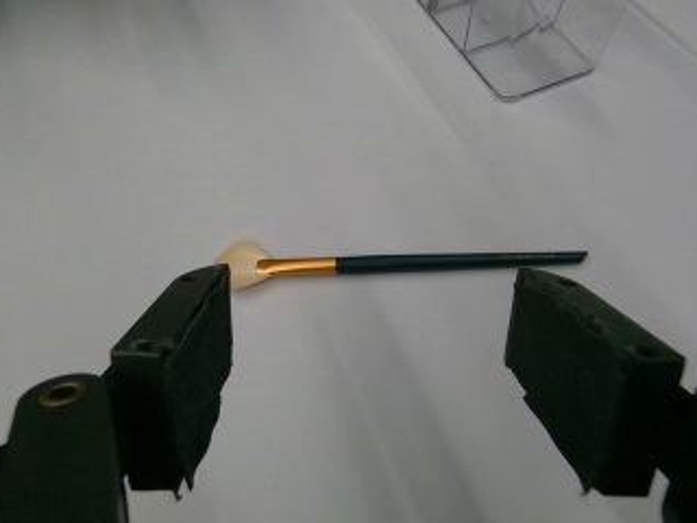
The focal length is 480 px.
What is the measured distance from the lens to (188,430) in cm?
7.0

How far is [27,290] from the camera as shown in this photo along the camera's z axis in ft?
0.72

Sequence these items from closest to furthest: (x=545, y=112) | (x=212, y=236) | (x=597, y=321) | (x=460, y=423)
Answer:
(x=597, y=321) < (x=460, y=423) < (x=212, y=236) < (x=545, y=112)

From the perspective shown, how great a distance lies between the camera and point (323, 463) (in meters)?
0.18

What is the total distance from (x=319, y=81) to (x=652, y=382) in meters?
0.24

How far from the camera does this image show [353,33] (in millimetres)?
289

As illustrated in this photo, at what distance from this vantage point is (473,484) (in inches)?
6.68

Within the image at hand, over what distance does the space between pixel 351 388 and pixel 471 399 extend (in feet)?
0.15

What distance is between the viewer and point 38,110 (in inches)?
10.96

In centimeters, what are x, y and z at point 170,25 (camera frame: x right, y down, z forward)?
(-11.9, -15.8, 30.8)

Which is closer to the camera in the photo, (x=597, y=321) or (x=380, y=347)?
(x=597, y=321)

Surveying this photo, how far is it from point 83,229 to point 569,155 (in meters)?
0.24

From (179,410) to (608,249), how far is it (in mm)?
200

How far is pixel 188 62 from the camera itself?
28.9cm

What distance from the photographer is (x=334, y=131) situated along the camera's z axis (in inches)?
9.96

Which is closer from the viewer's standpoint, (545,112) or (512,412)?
(512,412)

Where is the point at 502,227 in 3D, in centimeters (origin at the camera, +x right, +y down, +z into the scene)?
(6.9, -1.5, 21.9)
